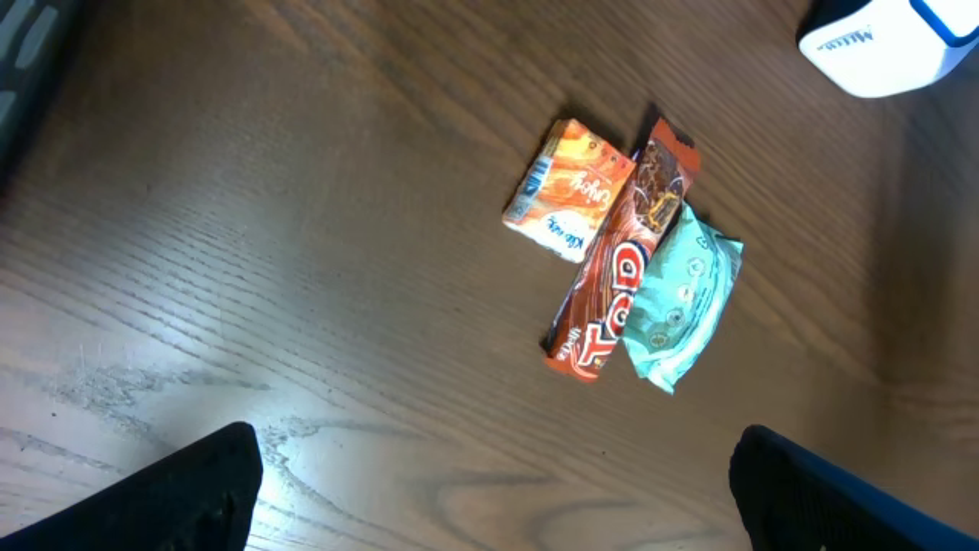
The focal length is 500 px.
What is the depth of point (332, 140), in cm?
27.7
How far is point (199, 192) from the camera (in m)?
0.26
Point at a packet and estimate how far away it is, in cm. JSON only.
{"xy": [592, 314], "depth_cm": 33.3}
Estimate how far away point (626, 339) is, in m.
0.34
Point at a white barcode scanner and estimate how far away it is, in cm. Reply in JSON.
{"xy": [884, 45], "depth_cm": 31.2}
